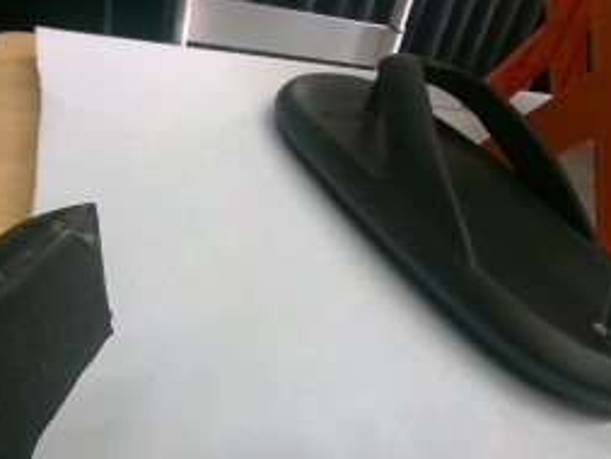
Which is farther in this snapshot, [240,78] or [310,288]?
[240,78]

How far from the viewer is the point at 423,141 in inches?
9.27

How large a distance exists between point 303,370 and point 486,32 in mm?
2663

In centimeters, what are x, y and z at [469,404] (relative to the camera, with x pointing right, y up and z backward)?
(5.6, -6.0, -18.0)

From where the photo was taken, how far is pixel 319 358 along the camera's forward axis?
0.183 m

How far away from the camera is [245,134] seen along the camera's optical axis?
31.4cm

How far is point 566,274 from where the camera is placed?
8.51 inches

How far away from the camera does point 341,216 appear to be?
10.28 inches

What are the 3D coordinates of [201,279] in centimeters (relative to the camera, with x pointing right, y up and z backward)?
(-4.0, -1.9, -20.2)

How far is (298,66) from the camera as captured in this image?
447mm

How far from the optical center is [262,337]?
18.5cm

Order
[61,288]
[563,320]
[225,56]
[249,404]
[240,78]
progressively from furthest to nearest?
[225,56], [240,78], [563,320], [249,404], [61,288]

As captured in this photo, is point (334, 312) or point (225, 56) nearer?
point (334, 312)

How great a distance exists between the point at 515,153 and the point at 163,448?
229mm

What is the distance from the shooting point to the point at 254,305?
0.647 feet

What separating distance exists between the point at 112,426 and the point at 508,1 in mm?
2735

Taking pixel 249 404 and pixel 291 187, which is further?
pixel 291 187

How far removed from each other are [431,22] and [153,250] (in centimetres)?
250.0

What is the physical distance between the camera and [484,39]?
2510 millimetres

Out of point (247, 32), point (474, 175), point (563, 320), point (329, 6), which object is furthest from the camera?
point (329, 6)

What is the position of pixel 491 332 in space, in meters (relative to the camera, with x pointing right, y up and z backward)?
(0.066, -0.037, -0.188)

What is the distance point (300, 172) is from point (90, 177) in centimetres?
10.8

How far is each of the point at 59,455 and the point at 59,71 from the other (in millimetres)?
266
